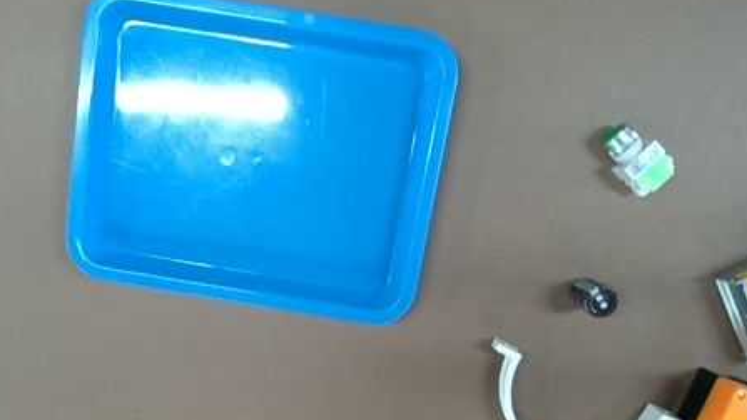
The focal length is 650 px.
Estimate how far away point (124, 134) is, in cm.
61.4
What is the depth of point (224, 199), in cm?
62.4
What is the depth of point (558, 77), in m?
0.59
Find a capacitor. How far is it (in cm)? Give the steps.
Position in the image: (592, 298)
Opposite edges: (571, 288), (615, 308)
Span in the image = √((615 − 571)² + (308 − 288)²) = 48 px
True span ≈ 4.4 cm
Distance = focal length × true span / span in the image = 650 × 4.4 / 48 = 59.6 cm
